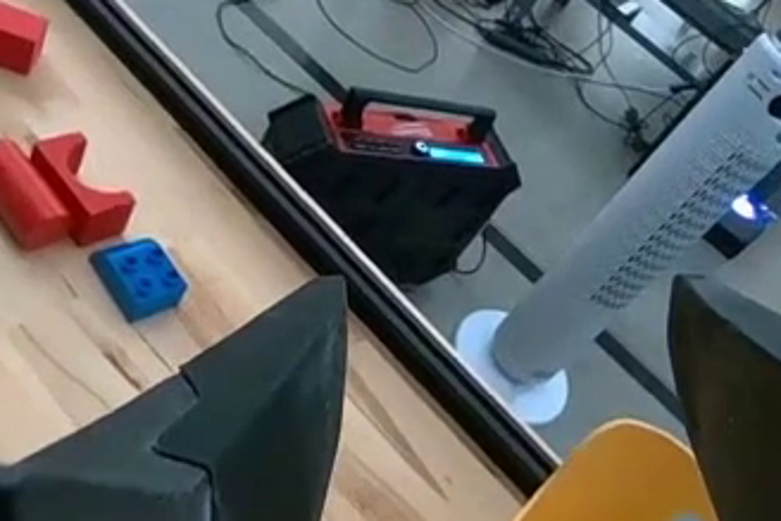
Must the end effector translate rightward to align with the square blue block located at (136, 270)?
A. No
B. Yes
A. No
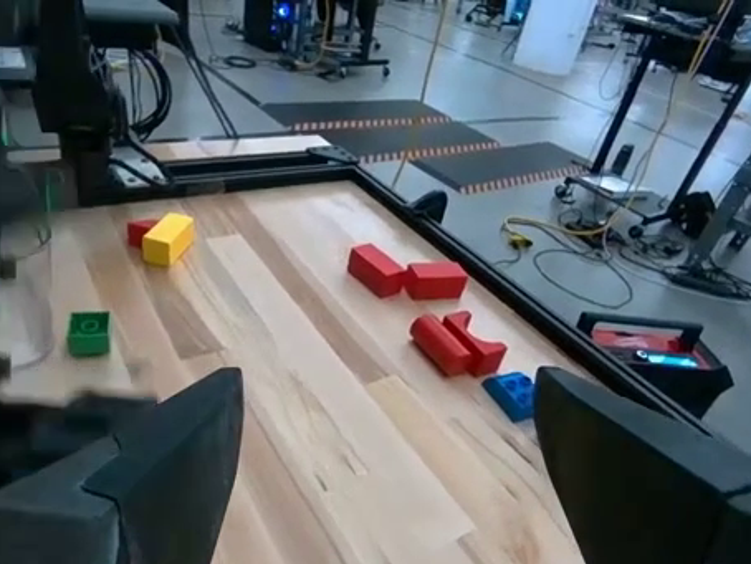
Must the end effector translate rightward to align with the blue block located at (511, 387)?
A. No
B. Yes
B. Yes
